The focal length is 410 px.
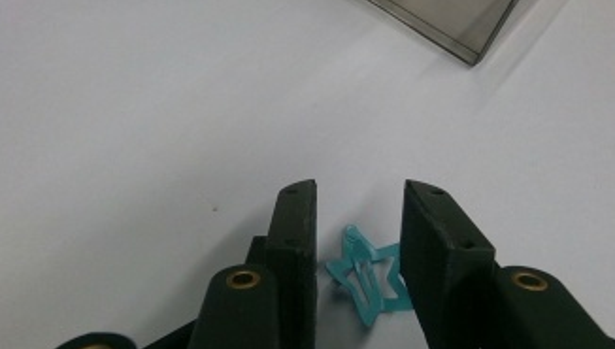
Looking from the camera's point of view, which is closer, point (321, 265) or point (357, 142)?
point (321, 265)

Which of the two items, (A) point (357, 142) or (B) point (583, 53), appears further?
(B) point (583, 53)

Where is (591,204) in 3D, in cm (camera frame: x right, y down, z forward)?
(9.8, 1.0, 13.5)

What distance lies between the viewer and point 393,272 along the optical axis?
11.8 centimetres

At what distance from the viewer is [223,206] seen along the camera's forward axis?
4.96 inches

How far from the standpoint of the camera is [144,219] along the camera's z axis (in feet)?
0.40

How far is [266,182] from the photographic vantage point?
131mm

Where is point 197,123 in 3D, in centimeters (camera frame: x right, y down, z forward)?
(-3.7, -1.7, 14.1)

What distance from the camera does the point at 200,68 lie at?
0.15 metres

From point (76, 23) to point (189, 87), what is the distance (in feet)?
0.18

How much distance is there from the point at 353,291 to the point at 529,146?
0.09 metres

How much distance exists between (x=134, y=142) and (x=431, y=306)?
4.13 inches

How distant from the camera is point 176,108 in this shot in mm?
144

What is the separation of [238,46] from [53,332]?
0.369 ft

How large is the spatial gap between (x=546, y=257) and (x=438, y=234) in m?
0.07

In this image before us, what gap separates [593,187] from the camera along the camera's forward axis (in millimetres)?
139

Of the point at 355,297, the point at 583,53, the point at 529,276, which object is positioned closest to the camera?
the point at 529,276

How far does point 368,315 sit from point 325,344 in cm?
1.4

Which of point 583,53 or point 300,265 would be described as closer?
point 300,265

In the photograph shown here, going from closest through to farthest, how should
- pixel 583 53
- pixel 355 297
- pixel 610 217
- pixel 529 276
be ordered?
pixel 529 276
pixel 355 297
pixel 610 217
pixel 583 53

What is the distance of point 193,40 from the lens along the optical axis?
0.527ft

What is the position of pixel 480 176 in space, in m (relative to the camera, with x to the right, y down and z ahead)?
(0.059, 0.001, 0.138)

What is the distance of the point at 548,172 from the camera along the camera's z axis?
0.463 feet
